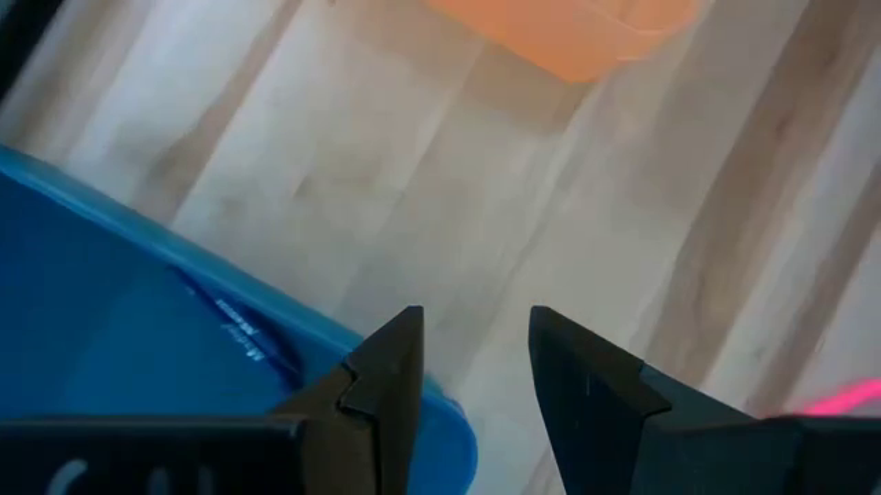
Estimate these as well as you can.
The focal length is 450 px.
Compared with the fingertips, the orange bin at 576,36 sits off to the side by 4.3 cm to the right.
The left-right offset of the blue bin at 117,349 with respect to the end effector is 16.4 cm to the left.
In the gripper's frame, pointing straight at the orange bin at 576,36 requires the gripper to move up.
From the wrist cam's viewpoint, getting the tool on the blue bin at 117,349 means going down.
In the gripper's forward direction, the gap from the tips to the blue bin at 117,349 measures 8.3 cm.
